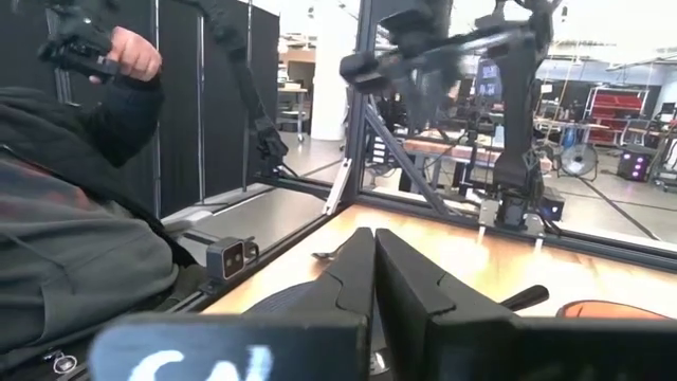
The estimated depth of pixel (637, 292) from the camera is 0.5 m.
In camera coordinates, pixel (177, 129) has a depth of 2.2 m.
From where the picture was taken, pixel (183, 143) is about 2.3 m away.
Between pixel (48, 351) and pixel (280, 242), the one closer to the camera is pixel (48, 351).
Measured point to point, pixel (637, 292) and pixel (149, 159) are 2.2 m apart.
